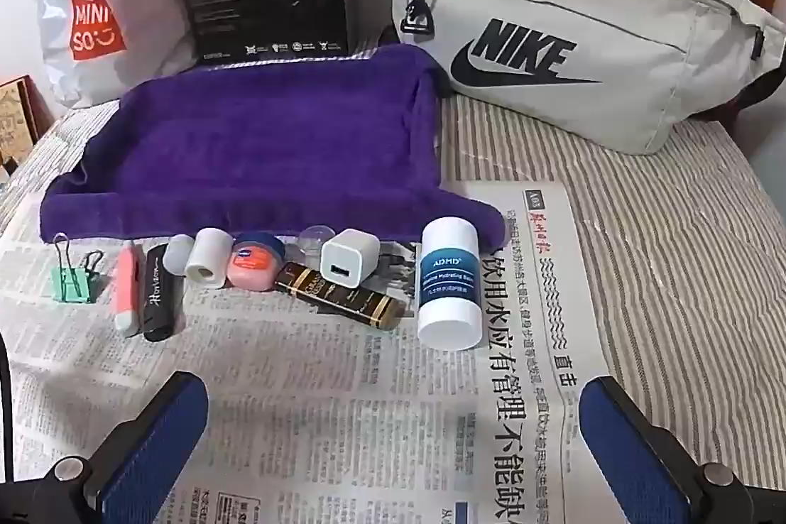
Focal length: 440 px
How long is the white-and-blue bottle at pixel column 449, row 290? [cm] Roughly 8.1 centimetres at its longest.
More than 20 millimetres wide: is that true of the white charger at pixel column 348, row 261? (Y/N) Y
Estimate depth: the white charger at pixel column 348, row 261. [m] It's 0.260 metres away.
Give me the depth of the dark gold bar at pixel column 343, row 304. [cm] Roughly 26.1 centimetres.
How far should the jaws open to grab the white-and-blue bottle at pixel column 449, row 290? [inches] The white-and-blue bottle at pixel column 449, row 290: about 1.4 inches.
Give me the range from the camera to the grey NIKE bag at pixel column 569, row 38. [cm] 32.4 centimetres, roughly.
